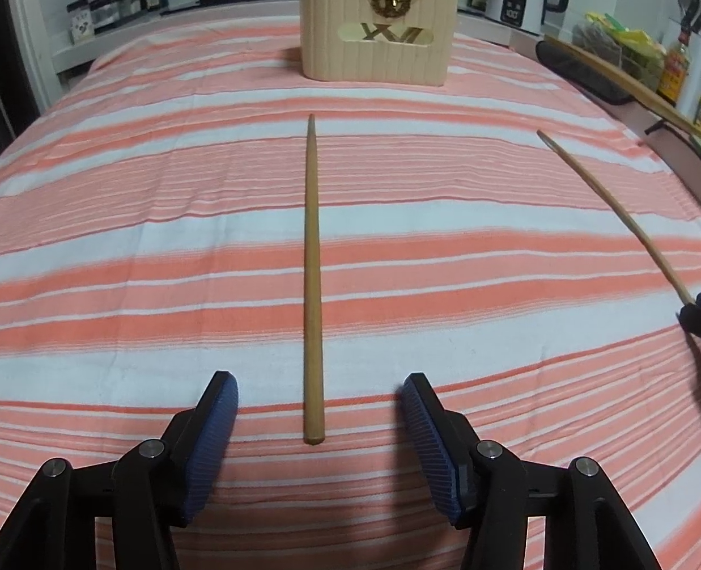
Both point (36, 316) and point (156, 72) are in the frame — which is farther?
point (156, 72)

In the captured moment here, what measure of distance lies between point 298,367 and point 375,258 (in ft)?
0.211

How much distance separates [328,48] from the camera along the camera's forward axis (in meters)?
0.289

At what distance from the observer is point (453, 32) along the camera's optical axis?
0.286m

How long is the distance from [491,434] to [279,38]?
583 mm

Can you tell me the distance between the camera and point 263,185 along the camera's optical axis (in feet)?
0.634

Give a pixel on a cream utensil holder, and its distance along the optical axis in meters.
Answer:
(375,28), 0.275 meters

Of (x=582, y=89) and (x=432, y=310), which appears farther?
(x=582, y=89)

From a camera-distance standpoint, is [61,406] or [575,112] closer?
[61,406]

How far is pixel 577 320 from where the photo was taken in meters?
0.149

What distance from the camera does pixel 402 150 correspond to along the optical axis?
0.229 metres

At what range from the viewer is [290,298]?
0.145 metres

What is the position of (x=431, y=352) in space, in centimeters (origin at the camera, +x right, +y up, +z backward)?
(3.2, -2.6, -13.4)

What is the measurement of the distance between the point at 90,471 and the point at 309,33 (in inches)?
14.63

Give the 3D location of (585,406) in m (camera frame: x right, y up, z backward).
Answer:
(0.103, -0.051, -0.120)

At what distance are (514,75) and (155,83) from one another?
19.75 inches

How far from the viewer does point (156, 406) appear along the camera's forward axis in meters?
0.109

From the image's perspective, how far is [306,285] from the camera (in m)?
0.150
